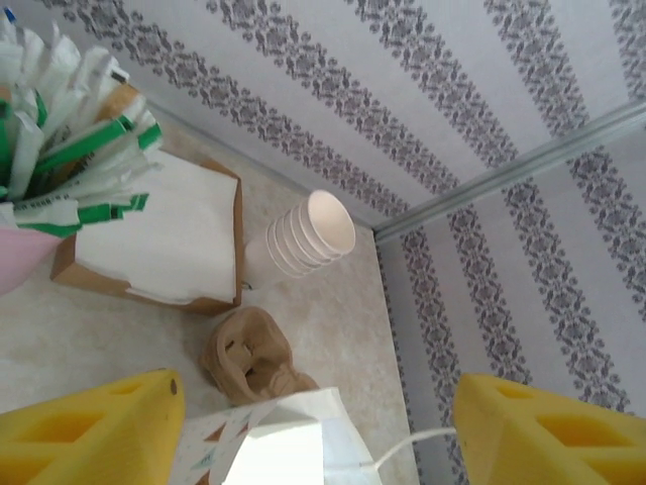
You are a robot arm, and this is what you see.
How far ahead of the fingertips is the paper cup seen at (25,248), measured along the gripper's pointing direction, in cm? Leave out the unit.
18.5

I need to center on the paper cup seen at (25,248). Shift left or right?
left

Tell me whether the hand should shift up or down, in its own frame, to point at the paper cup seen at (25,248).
down

